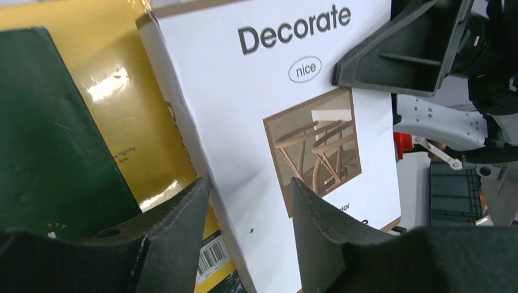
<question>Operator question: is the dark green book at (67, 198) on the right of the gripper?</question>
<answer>No.</answer>
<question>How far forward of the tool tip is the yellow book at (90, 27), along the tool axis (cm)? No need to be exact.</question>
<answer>6 cm.</answer>
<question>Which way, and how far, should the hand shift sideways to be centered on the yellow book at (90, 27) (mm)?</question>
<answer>Approximately 86 mm to the left.</answer>
